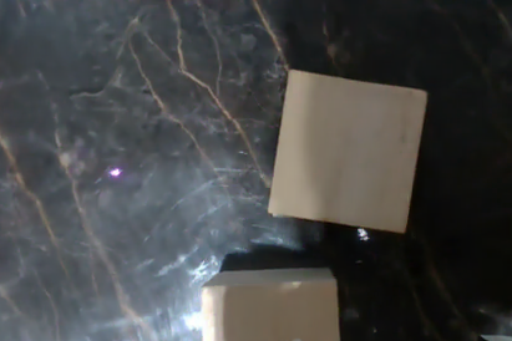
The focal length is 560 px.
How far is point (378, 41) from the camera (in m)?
0.291
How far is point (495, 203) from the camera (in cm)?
29.4
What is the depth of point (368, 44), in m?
0.290
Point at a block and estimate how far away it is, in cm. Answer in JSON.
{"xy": [353, 121], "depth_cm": 23.4}
